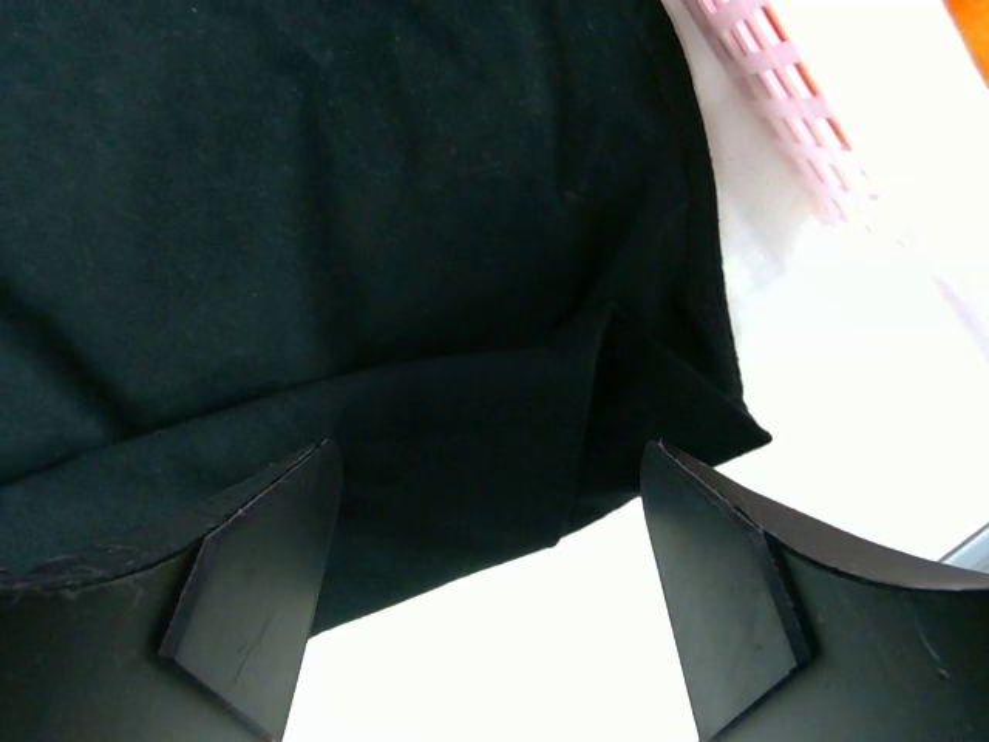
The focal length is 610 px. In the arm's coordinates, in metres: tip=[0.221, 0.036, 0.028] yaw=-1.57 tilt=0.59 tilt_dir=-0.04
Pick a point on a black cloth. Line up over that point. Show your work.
Black cloth: at (410, 231)
Going straight down, the gripper lands at: (479, 431)
Error right in the picture ≈ -0.018 m
Error up in the picture ≈ 0.050 m
Picture right, in the arm's axes = (cos(yaw), sin(yaw)) = (cos(-1.57), sin(-1.57)) = (0.001, -1.000)
Picture up, in the arm's axes = (-sin(yaw), cos(yaw)) = (1.000, 0.001)
Move = error right × picture right + error up × picture up = -0.018 × (0.001, -1.000) + 0.050 × (1.000, 0.001) = (0.050, 0.018) m
Target = tip + move = (0.221, 0.036) + (0.050, 0.018) = (0.271, 0.054) m
Length of the move = √(0.050² + 0.018²) = 0.053 m
Lined up before the move (within 0.02 m)? 0.053 ≥ 0.02, so no
